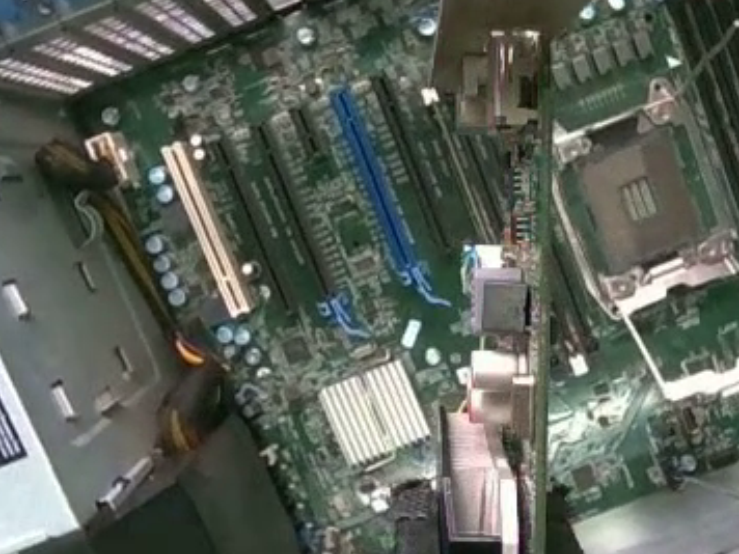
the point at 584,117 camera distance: 39cm
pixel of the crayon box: no crayon box visible
